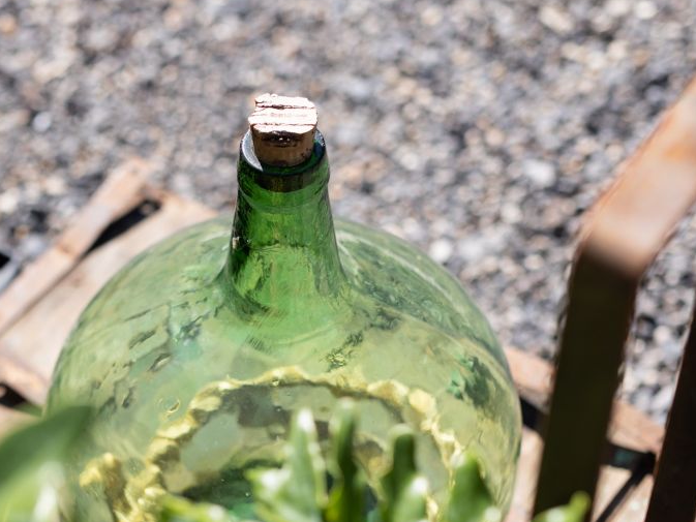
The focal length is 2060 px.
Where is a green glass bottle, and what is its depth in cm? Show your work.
Position in the image: (275, 359)
Opposite edges: (77, 463), (452, 278)
Apparent span = sqrt((452 - 77)**2 + (463 - 278)**2) = 418 px
Actual span ~ 28.4 cm
Depth = focal length * actual span / apparent span = 2060 * 28.4 / 418 = 140.0 cm
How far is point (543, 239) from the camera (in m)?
2.299
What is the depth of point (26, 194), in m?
2.411
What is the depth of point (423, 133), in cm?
240.8
